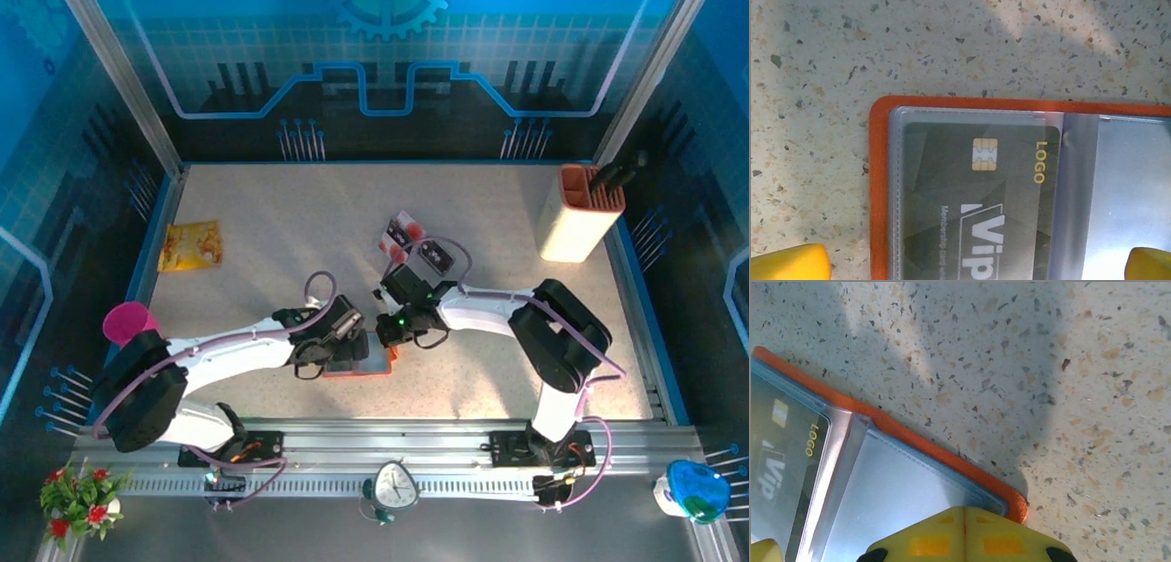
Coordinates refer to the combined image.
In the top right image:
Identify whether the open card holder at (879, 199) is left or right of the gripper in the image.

left

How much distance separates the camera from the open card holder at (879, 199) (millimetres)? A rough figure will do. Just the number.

112

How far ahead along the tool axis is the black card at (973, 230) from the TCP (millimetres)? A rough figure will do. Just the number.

21

